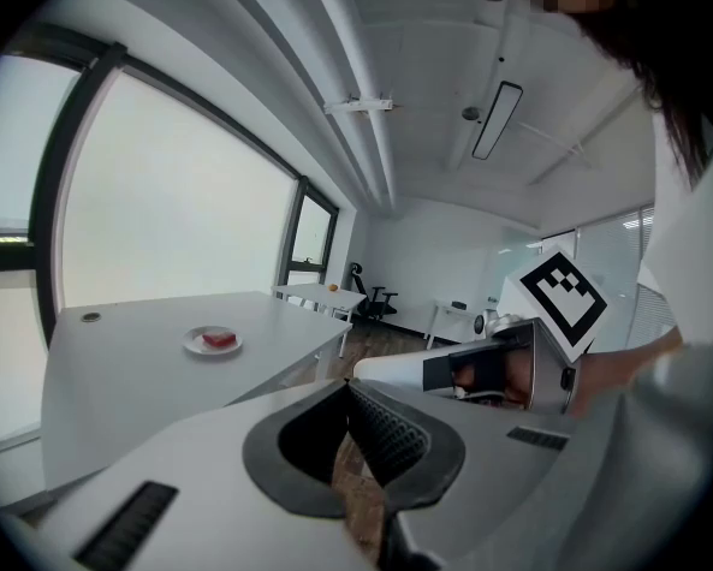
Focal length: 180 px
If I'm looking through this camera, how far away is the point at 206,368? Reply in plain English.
The point at 206,368 has a depth from the camera of 255 millimeters.
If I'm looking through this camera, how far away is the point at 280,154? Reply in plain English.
The point at 280,154 has a depth from the camera of 1022 millimeters.
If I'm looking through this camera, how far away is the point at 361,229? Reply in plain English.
The point at 361,229 has a depth from the camera of 2729 millimeters.
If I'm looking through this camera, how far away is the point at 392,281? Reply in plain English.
The point at 392,281 has a depth from the camera of 3256 millimeters.
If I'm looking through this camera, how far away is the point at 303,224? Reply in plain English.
The point at 303,224 has a depth from the camera of 1660 millimeters.
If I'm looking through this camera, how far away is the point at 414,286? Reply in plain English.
The point at 414,286 has a depth from the camera of 3204 millimeters.
